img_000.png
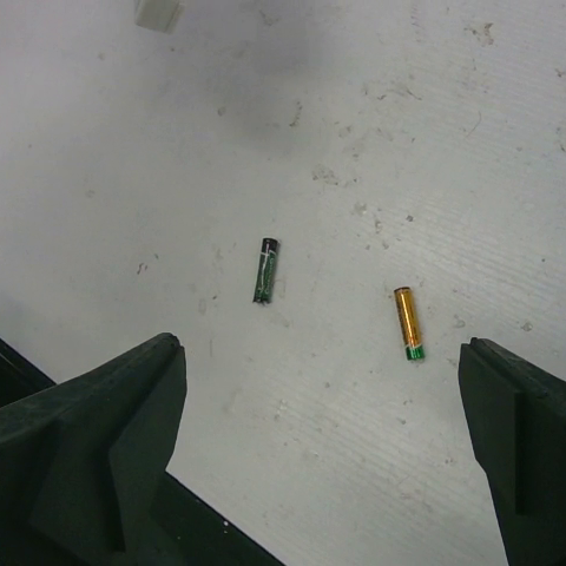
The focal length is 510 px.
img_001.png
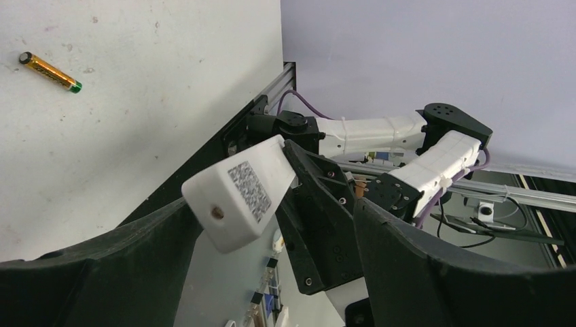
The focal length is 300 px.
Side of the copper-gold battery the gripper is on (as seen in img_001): right
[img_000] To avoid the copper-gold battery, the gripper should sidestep left.
